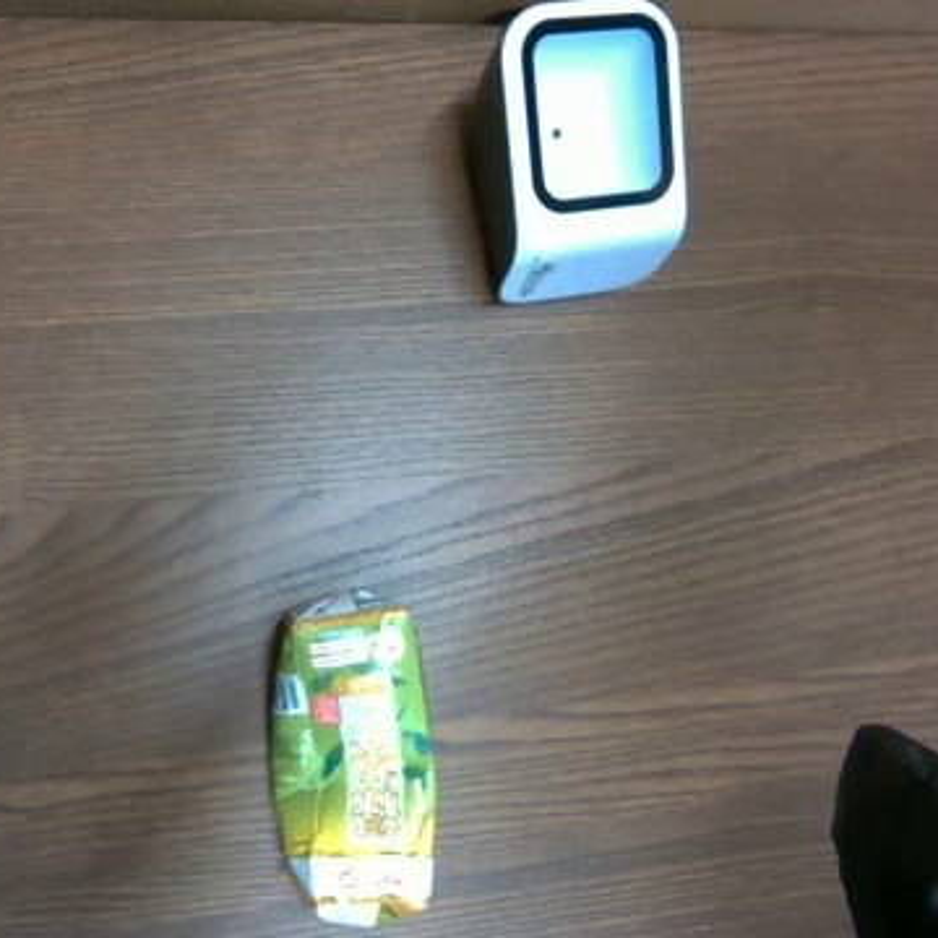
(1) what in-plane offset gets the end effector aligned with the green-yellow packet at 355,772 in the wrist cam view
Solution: Left 1.3 cm; down 20.9 cm
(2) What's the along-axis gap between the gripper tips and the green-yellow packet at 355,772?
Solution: Approx. 20.4 cm
